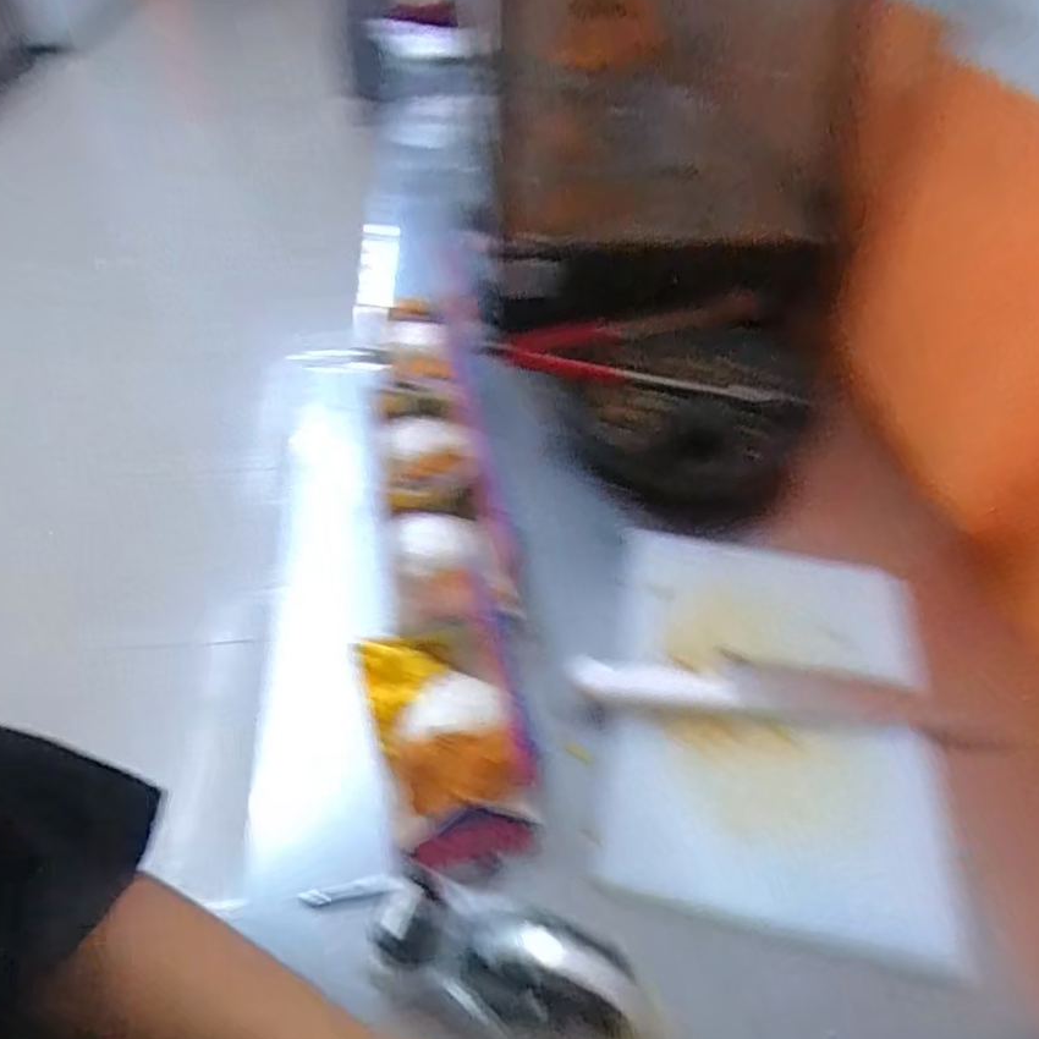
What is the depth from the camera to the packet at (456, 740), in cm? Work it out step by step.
Edges: (404, 638), (462, 871)
Actual size across the line of sight ≈ 18.8 cm
Size in pixels = √((462 - 404)² + (871 - 638)²) = 240 px
Focal length ≈ 700 px
Distance from the camera = focal length · actual size / size in pixels = 700 · 18.8 / 240 = 54.8 cm
